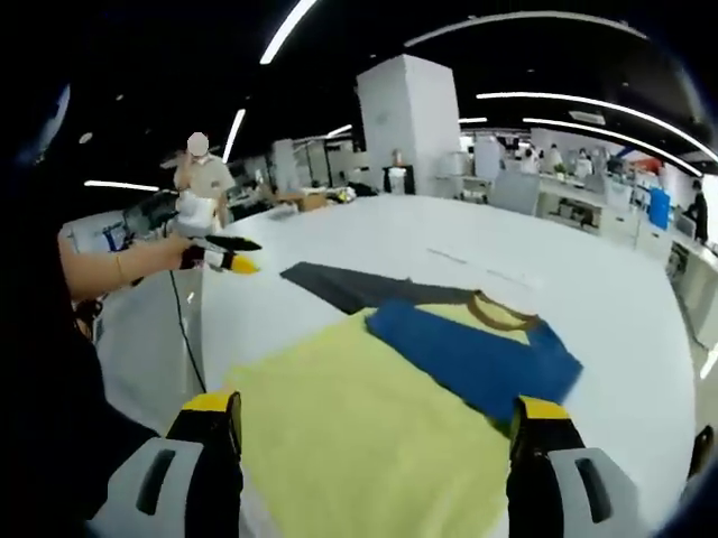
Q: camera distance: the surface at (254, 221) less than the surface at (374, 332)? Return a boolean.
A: False
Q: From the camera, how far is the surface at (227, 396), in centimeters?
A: In this image, the depth of the surface at (227, 396) is roughly 8.6 cm.
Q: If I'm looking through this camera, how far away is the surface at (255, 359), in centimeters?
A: In camera coordinates, the surface at (255, 359) has a depth of 33.0 cm.
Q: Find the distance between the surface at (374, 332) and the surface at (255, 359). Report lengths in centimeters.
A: The distance from the surface at (374, 332) to the surface at (255, 359) is 19.3 cm.
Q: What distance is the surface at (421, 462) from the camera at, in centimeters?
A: The camera sees the surface at (421, 462) at a depth of 18.1 cm.
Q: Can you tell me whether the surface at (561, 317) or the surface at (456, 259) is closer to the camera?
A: In this photo, of the surface at (561, 317) and the surface at (456, 259), the one closer to the camera is the surface at (561, 317).
